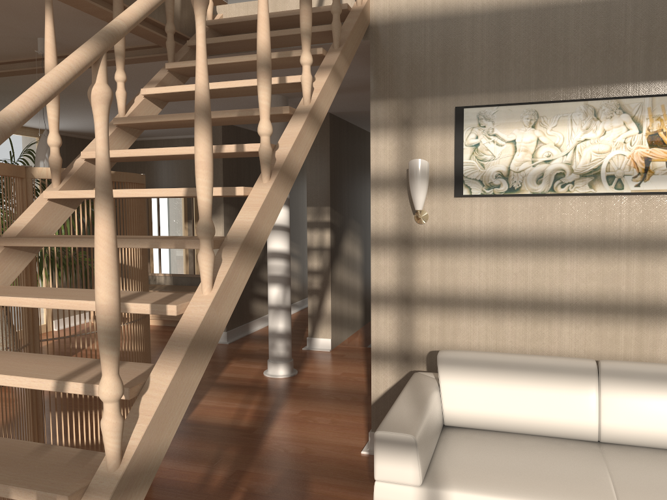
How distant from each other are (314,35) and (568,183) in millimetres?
1525

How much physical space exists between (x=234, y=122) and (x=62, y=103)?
3290 millimetres

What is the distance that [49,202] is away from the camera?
2.27 metres

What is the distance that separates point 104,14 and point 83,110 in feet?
9.74

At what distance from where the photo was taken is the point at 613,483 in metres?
2.20

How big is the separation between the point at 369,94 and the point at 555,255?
239cm

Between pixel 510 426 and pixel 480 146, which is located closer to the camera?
pixel 510 426

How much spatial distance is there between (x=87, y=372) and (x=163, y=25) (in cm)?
230

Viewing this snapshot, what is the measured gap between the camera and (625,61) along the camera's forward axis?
9.47ft

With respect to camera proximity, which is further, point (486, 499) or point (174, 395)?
point (486, 499)

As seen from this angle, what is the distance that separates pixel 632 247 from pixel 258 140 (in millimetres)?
4872

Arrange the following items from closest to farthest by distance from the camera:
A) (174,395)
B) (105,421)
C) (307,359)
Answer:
(105,421), (174,395), (307,359)

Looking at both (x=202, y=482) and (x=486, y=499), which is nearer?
(x=486, y=499)

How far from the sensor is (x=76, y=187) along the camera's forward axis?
2.40 m

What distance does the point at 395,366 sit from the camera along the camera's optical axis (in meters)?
3.37

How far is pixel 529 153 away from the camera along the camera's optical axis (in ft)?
9.98

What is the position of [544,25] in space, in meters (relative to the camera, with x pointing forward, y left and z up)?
(2.99, -1.09, 1.17)

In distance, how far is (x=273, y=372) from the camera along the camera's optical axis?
5.00 metres

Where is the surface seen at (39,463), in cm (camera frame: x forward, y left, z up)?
(138, 70, -51)

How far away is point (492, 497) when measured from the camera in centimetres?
215

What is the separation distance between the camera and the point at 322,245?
5854 millimetres

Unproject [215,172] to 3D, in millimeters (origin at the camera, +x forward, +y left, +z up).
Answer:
(6171, 1256, 832)

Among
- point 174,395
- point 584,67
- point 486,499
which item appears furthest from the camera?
point 584,67
